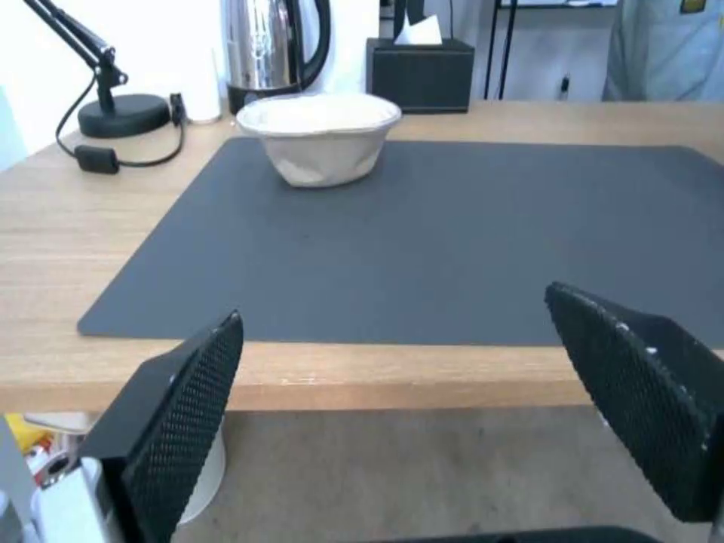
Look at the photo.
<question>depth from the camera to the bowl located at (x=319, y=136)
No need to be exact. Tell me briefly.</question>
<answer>I'd say 410 millimetres.</answer>
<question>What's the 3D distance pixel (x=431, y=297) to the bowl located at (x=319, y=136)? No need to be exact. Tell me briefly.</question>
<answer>I get 197 millimetres.</answer>
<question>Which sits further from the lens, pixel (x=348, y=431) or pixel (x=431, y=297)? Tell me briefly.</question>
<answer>pixel (x=348, y=431)</answer>
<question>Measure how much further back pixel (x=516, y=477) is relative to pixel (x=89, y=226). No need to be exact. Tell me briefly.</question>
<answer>It's 667 millimetres farther away.</answer>
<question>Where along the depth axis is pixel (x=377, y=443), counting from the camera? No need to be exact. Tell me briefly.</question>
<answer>Looks like 1107 millimetres.</answer>
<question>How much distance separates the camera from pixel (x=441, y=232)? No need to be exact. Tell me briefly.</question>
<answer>Somewhere near 387 millimetres.</answer>
